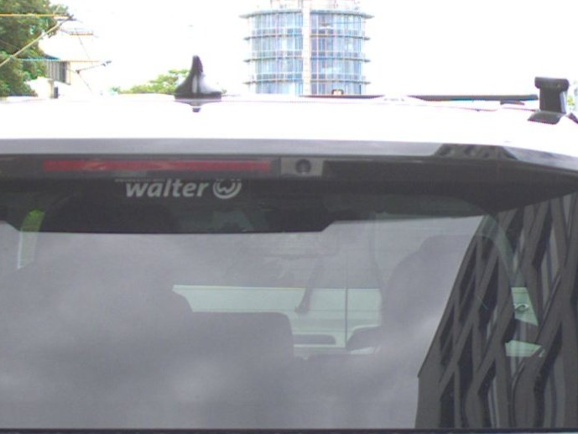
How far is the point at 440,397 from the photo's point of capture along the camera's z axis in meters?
4.00

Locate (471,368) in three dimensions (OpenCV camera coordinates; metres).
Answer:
(0.28, 0.23, 4.39)

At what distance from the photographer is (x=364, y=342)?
3795 millimetres

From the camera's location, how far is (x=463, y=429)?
12.8 ft

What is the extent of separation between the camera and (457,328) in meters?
3.99

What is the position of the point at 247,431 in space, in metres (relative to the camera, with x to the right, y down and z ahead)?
(-0.05, 0.28, 3.77)

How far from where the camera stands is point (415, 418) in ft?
12.9

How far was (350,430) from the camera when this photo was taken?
3.92m

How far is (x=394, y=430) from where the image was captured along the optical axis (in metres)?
3.93

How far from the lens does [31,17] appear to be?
78325 mm

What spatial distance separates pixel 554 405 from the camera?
3.89 metres
